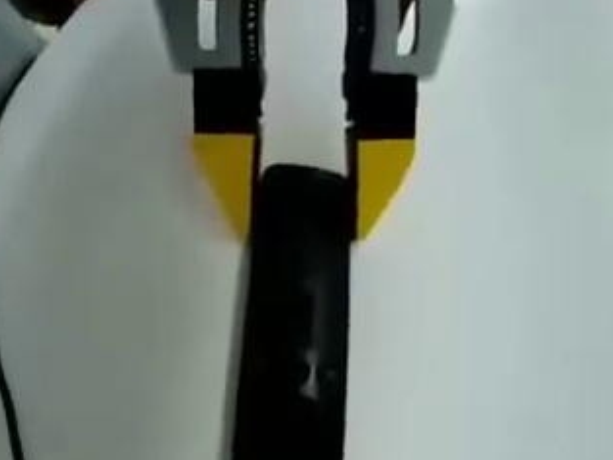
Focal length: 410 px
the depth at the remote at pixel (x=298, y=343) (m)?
Approx. 0.14 metres.
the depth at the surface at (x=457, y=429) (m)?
Approx. 0.14 metres.
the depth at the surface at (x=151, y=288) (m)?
Approx. 0.16 metres.
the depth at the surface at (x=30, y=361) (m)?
Approx. 0.14 metres.
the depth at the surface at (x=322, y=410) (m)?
Approx. 0.13 metres.
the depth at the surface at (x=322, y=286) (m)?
Approx. 0.15 metres.
